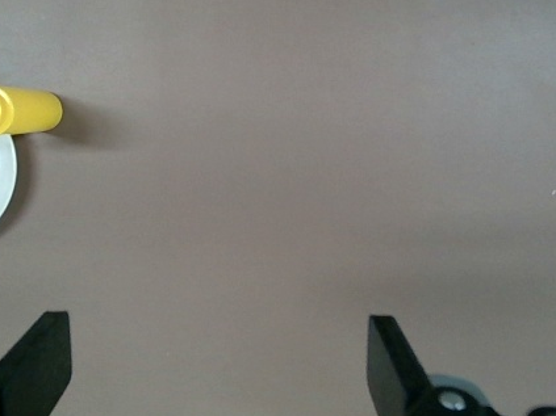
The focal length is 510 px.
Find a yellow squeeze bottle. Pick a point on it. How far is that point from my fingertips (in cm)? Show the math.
Where the fingertips would meet: pixel (223, 326), depth: about 16.4 cm
Yellow squeeze bottle: pixel (0, 109), depth: about 45.6 cm
Forward = object depth - fingertip depth = 45.6 - 16.4 = 29.2 cm
Right of the fingertips: about -22.0 cm
Down from the fingertips: about -8.8 cm
Distance = sqrt(forward^2 + right^2 + down^2) = sqrt(29.2^2 + (-22.0)^2 + (-8.8)^2) = 37.6 cm
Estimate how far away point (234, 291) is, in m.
0.62
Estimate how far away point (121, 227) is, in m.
0.61
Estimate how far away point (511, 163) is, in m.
0.61
